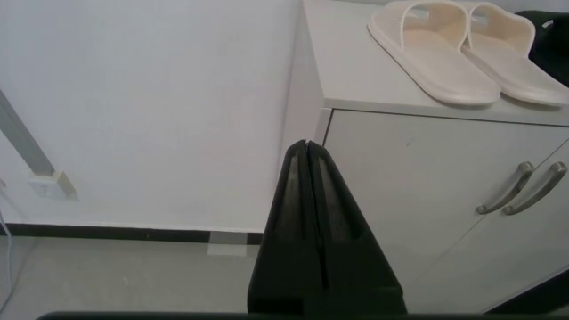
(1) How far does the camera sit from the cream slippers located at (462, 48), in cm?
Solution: 34.1 cm
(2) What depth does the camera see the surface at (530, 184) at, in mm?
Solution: 361 mm
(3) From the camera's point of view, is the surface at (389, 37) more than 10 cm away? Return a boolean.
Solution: true
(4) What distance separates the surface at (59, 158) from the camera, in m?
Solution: 0.689 m
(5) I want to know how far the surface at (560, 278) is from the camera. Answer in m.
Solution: 0.588 m
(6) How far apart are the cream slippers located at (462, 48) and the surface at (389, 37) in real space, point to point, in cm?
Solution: 9.0 cm
